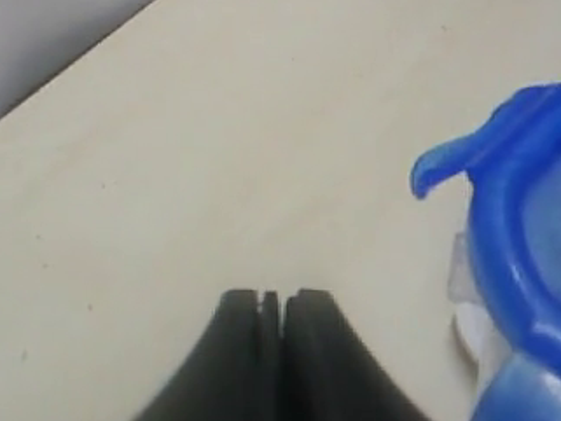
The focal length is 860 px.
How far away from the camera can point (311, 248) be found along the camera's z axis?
0.37 metres

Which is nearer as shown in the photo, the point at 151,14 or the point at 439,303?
the point at 439,303

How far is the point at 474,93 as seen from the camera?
0.45 m

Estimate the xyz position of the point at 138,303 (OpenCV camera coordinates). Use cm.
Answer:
(-5.8, 3.8, 35.4)

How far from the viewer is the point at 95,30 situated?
489 mm

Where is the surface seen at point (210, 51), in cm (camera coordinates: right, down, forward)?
(-3.9, -8.9, 47.7)

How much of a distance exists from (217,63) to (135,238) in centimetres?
13.2

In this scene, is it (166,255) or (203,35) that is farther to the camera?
(203,35)

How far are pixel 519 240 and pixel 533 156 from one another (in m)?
0.02

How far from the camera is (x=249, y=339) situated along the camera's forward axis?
0.11 m

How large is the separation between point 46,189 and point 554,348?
317 millimetres

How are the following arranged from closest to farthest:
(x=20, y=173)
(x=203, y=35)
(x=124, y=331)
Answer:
(x=124, y=331) < (x=20, y=173) < (x=203, y=35)

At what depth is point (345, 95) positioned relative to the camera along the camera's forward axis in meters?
0.45

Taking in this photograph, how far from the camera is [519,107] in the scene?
0.16 metres

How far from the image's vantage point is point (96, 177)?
40.8cm

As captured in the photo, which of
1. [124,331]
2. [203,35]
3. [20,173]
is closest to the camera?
[124,331]

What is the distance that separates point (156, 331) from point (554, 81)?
25.7 cm

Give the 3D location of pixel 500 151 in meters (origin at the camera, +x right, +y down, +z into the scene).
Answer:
(0.038, -0.010, 0.147)

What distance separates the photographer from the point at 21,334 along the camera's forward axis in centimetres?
34.5

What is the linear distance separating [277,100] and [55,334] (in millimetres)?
170

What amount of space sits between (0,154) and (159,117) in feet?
0.26

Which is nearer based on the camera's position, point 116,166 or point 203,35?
point 116,166

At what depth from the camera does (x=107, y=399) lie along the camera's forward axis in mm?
324
